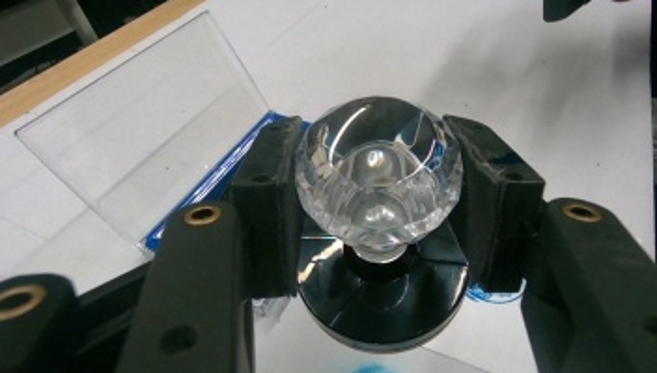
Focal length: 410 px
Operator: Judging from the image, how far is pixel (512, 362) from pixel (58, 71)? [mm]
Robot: 517 mm.
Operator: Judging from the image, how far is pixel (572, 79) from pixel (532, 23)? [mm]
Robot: 104 mm.
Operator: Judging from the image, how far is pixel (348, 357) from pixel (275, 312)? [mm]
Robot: 46 mm.
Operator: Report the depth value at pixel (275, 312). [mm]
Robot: 218 mm.
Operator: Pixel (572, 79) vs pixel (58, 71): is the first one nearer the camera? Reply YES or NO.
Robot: YES.
